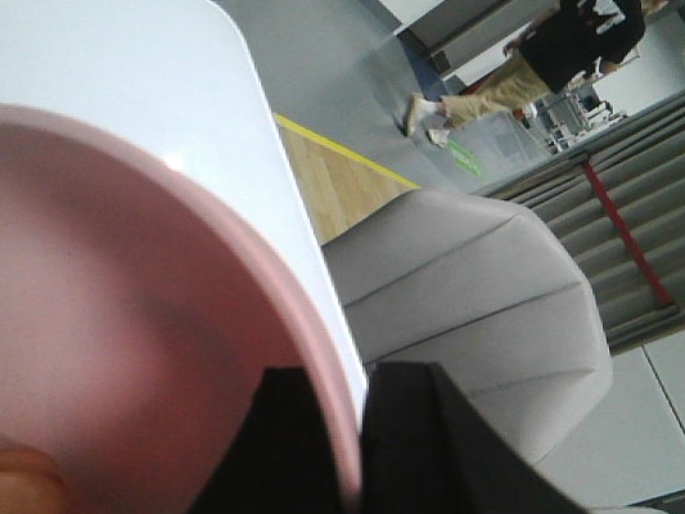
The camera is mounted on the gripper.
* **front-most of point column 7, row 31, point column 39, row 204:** point column 39, row 204
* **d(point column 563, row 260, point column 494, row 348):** 19.7 centimetres
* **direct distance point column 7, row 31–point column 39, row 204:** 41.2 centimetres
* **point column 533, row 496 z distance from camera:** 7.7 centimetres
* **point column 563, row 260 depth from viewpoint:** 108.8 centimetres
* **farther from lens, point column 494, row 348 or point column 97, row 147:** point column 494, row 348
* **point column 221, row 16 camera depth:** 76.8 centimetres
